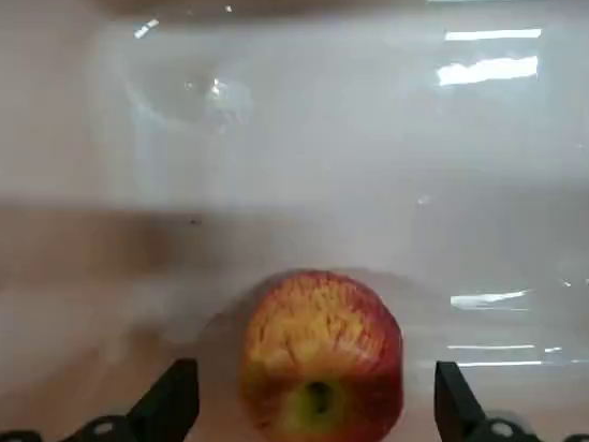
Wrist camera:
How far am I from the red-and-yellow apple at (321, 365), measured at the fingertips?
Around 15 mm.
